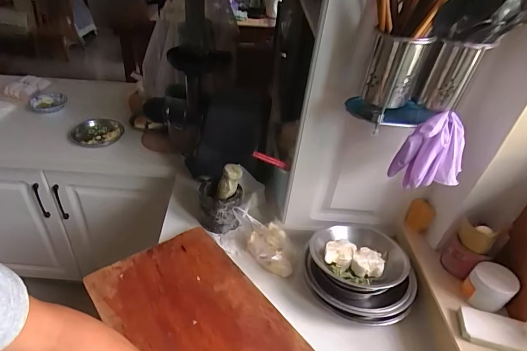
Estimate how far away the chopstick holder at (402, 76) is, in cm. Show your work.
Edges: (402, 37), (374, 133)
True size ≈ 14.7 cm
Size in pixels = √((402 − 374)² + (133 − 37)²) = 100 px
Focal length ≈ 360 px
Depth = focal length × true size ÷ size in pixels = 360 × 14.7 ÷ 100 = 52.9 cm
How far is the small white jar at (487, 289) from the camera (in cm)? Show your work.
Edges: (507, 268), (470, 306)
True size ≈ 9.2 cm
Size in pixels = √((507 − 470)² + (306 − 268)²) = 53 px
Depth = focal length × true size ÷ size in pixels = 360 × 9.2 ÷ 53 = 62.5 cm
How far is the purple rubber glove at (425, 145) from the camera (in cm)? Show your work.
Edges: (450, 110), (449, 186)
True size ≈ 11.8 cm
Size in pixels = √((450 − 449)² + (186 − 110)²) = 76 px
Depth = focal length × true size ÷ size in pixels = 360 × 11.8 ÷ 76 = 55.9 cm
